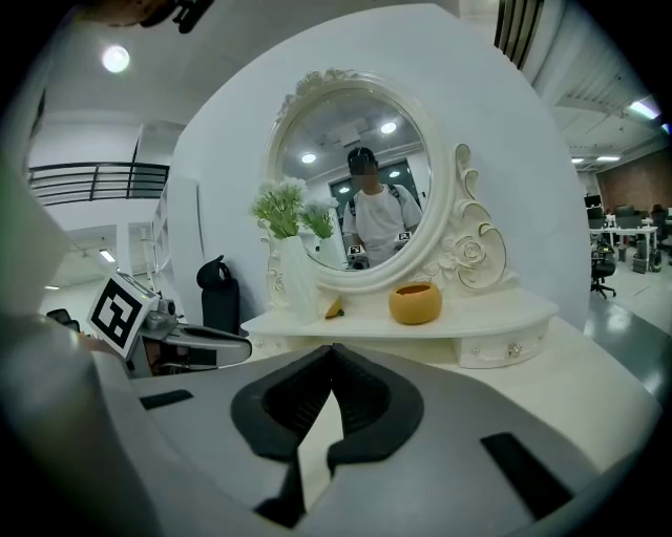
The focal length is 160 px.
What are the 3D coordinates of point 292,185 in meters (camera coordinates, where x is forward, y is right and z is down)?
(0.331, -0.098, -0.186)

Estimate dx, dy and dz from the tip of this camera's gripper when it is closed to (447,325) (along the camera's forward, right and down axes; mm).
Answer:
(106, 185, 41)

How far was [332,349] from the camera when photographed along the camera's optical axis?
0.100 m

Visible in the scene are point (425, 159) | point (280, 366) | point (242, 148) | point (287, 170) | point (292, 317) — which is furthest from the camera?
point (242, 148)

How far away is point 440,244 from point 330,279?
265 millimetres

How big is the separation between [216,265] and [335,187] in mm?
703

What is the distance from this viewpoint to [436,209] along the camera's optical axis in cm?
27.5

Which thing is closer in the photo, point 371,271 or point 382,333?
point 382,333

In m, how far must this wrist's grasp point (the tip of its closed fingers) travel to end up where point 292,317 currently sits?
0.353

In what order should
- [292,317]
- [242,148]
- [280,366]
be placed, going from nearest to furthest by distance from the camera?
1. [280,366]
2. [292,317]
3. [242,148]

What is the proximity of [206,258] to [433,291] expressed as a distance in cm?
134.8

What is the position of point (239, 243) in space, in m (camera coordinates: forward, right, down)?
(0.732, -0.487, -0.115)

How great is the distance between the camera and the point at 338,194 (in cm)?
46.5

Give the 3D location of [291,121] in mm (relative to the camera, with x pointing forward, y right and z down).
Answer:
(408, -147, -486)

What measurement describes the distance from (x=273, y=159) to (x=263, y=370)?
1.909ft

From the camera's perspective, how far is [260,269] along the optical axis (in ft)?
2.182

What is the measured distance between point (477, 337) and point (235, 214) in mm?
997

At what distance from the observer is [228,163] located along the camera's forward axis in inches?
29.42

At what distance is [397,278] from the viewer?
1.081 ft

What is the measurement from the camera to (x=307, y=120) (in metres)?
0.415

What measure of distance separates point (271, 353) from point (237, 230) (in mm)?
638

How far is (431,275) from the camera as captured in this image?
308mm

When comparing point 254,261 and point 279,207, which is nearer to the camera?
point 279,207

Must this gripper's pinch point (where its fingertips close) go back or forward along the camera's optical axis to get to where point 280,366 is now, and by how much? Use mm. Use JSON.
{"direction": "back", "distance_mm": 30}

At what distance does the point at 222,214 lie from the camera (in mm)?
806

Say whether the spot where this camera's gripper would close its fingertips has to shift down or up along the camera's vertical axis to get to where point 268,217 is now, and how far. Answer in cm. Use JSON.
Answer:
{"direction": "up", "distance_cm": 16.7}

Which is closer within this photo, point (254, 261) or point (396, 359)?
point (396, 359)
